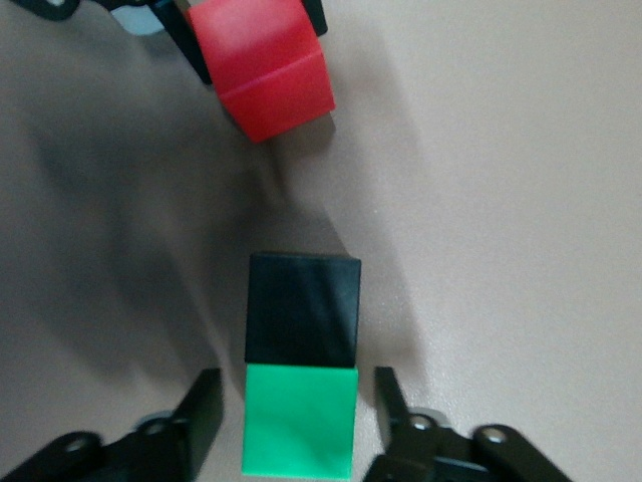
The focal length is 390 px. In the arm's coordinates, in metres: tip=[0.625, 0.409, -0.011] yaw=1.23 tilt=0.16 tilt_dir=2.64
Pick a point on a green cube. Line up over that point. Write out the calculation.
Green cube: at (300, 423)
Spot straight below the gripper: (297, 384)
Offset right in the picture ≈ 0.002 m
Offset up in the picture ≈ 0.005 m, after correcting for the viewing angle (in raw pixels, the point is below the landing spot)
Picture right, in the arm's axes = (cos(yaw), sin(yaw)) = (cos(1.23), sin(1.23)) = (0.334, 0.942)
Picture up, in the arm's axes = (-sin(yaw), cos(yaw)) = (-0.942, 0.334)
Move = offset right × picture right + offset up × picture up = 0.002 × (0.334, 0.942) + 0.005 × (-0.942, 0.334) = (-0.004, 0.004) m
Target = tip + move = (0.625, 0.409) + (-0.004, 0.004) = (0.621, 0.413) m
Length of the move = √((-0.004)² + 0.004²) = 0.006 m
Lined up to begin with (within 0.02 m)? 0.006 < 0.02, so yes
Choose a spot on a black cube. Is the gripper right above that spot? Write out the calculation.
Black cube: at (302, 307)
Spot straight below the gripper: (297, 384)
Offset right in the picture ≈ 0.003 m
Offset up in the picture ≈ 0.038 m
Picture right, in the arm's axes = (cos(yaw), sin(yaw)) = (cos(1.23), sin(1.23)) = (0.334, 0.942)
Picture up, in the arm's axes = (-sin(yaw), cos(yaw)) = (-0.942, 0.334)
Move = offset right × picture right + offset up × picture up = 0.003 × (0.334, 0.942) + 0.038 × (-0.942, 0.334) = (-0.035, 0.016) m
Target = tip + move = (0.625, 0.409) + (-0.035, 0.016) = (0.590, 0.425) m
Length of the move = √((-0.035)² + 0.016²) = 0.038 m
Lined up (within 0.02 m)? 0.038 ≥ 0.02, so no
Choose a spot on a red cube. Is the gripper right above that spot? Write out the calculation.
Red cube: at (264, 62)
Spot straight below the gripper: (297, 384)
Offset right in the picture ≈ -0.007 m
Offset up in the picture ≈ 0.112 m
Picture right, in the arm's axes = (cos(yaw), sin(yaw)) = (cos(1.23), sin(1.23)) = (0.334, 0.942)
Picture up, in the arm's axes = (-sin(yaw), cos(yaw)) = (-0.942, 0.334)
Move = offset right × picture right + offset up × picture up = -0.007 × (0.334, 0.942) + 0.112 × (-0.942, 0.334) = (-0.108, 0.031) m
Target = tip + move = (0.625, 0.409) + (-0.108, 0.031) = (0.517, 0.440) m
Length of the move = √((-0.108)² + 0.031²) = 0.112 m
Lined up (within 0.02 m)? 0.112 ≥ 0.02, so no
